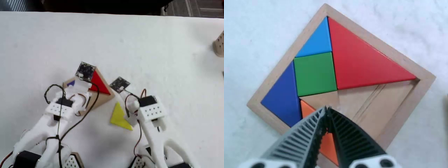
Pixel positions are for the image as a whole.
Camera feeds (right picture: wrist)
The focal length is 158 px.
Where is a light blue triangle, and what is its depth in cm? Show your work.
Pixel: (316, 40)
Edge pixels: (310, 36), (330, 51)
Size in pixels = √((330 - 310)² + (51 - 36)²) = 25 px
Physical size ≈ 2.4 cm
Depth = focal length × physical size / size in pixels = 158 × 2.4 / 25 = 15.2 cm
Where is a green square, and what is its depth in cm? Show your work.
Pixel: (315, 73)
Edge pixels: (295, 77), (334, 71)
Size in pixels = √((334 - 295)² + (77 - 71)²) = 39 px
Physical size ≈ 3.5 cm
Depth = focal length × physical size / size in pixels = 158 × 3.5 / 39 = 14.2 cm
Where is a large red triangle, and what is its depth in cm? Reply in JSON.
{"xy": [364, 60], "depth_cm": 14.0}
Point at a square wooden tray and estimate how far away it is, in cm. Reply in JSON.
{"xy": [420, 87], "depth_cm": 13.8}
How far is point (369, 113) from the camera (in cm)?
14.1
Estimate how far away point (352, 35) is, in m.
0.144
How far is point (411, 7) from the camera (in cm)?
15.2
